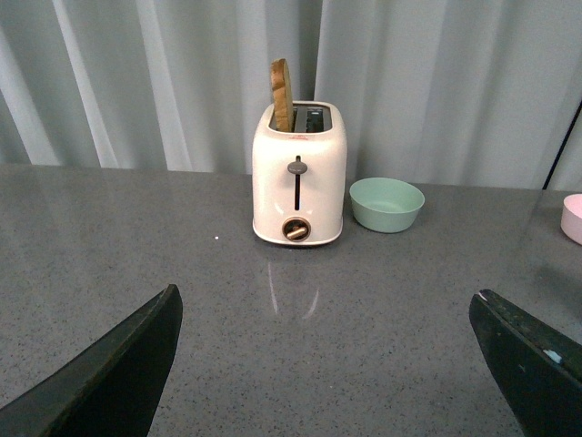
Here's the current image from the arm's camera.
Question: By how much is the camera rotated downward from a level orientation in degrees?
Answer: ~30 degrees

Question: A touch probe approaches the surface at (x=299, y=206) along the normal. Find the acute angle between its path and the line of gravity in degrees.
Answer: ~89 degrees

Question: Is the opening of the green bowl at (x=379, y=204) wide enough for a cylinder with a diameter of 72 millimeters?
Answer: yes

